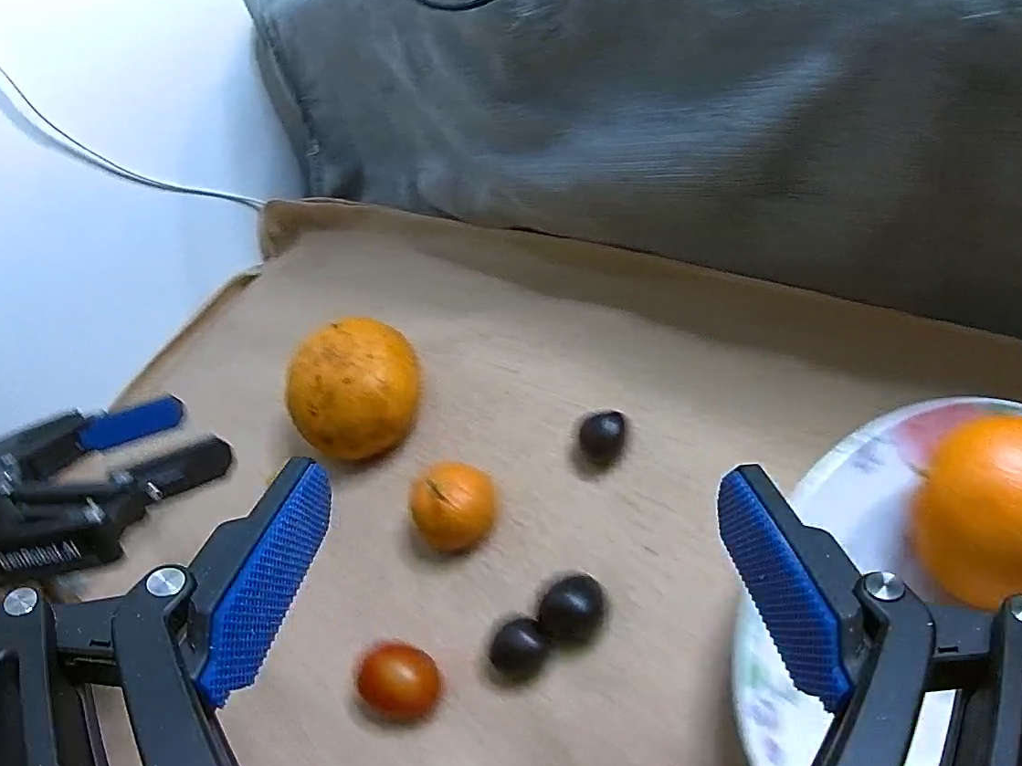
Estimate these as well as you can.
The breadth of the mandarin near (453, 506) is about 37 mm.
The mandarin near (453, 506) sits 213 mm from the camera.
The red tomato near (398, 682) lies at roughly 168 mm from the camera.
